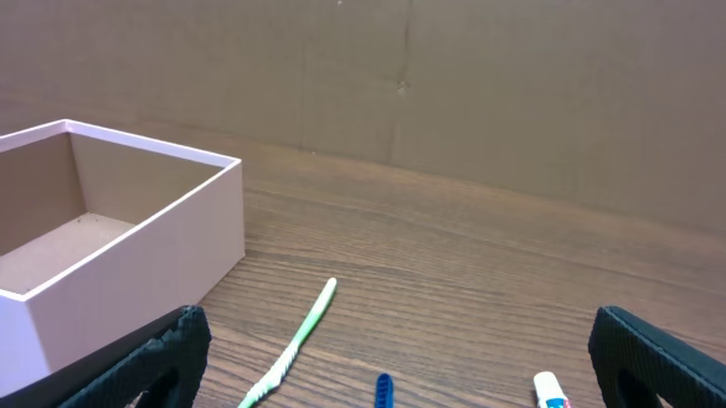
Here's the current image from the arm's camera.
1. Which gripper-frame move puts the fingers right at the toothbrush @ x=268, y=383? Use cm. Return JSON. Count left and up and forward as positive.
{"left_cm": 8.4, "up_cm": -16.3, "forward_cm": 11.6}
